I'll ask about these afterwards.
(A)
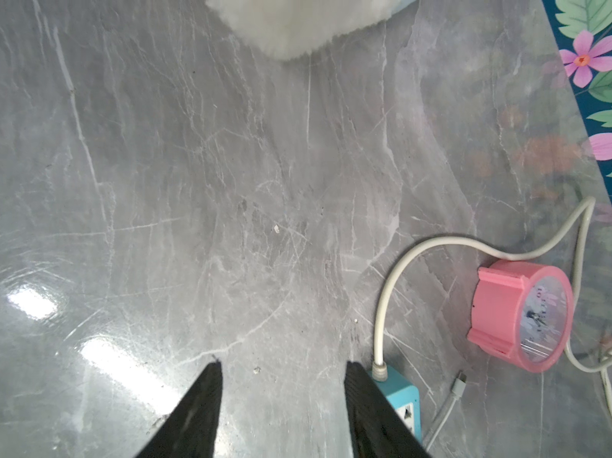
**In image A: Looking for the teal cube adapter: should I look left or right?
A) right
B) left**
A

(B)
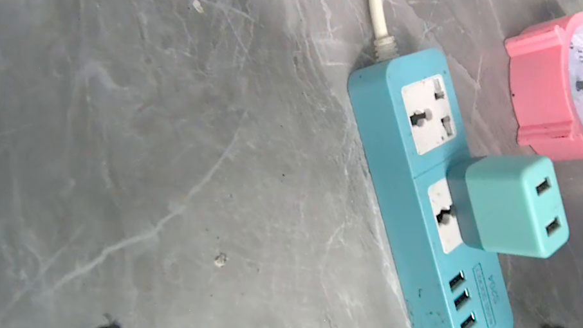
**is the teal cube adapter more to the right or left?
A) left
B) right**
B

